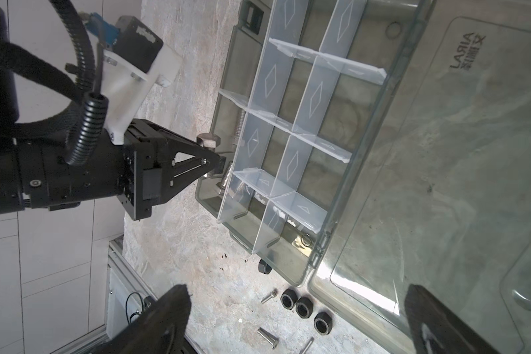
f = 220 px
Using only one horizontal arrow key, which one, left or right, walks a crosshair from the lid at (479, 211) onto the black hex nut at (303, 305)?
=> Left.
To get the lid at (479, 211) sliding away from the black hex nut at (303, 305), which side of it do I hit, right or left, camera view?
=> Left.
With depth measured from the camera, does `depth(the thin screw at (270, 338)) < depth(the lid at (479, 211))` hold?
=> No.
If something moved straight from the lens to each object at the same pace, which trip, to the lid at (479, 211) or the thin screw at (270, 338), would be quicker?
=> The lid.
